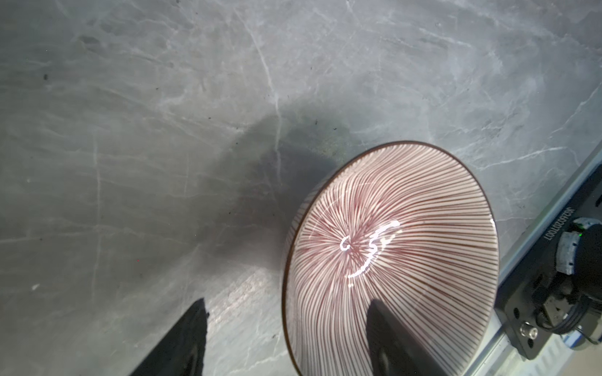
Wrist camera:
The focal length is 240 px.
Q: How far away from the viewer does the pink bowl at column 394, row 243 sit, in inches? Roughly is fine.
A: About 6 inches
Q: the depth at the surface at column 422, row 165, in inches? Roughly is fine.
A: About 5 inches
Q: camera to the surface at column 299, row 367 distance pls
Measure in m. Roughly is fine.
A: About 0.11 metres
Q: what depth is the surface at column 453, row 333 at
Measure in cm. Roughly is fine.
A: About 14 centimetres
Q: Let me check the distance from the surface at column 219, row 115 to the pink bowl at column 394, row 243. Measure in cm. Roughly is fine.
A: About 13 centimetres
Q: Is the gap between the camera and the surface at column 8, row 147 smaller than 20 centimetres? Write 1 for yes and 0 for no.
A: 1
